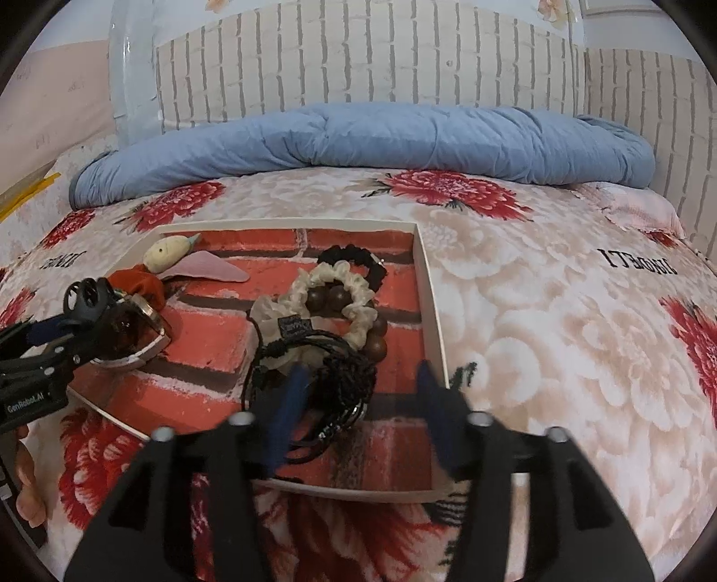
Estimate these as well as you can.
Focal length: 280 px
Depth reading at the spot at pixel [199, 237]? Roughly is fine.
=> 27 centimeters
Estimate the camera's range to the spot at pixel [374, 442]. Roughly is fine.
=> 13 centimeters
From where this photo was taken, how far away is the spot at pixel [279, 68]? Roughly is fine.
=> 72 centimeters
